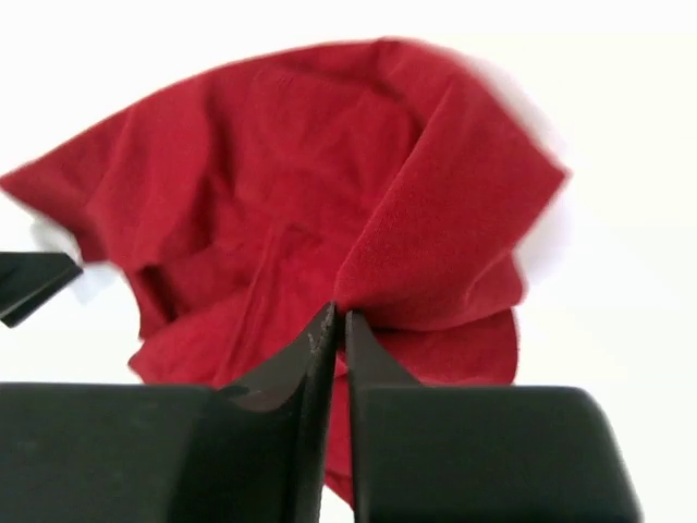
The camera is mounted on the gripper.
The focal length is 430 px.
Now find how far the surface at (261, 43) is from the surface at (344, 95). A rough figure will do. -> 0.08 meters
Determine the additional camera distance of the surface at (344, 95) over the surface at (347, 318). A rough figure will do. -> 0.09 meters
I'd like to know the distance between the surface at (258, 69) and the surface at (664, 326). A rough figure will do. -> 0.27 meters
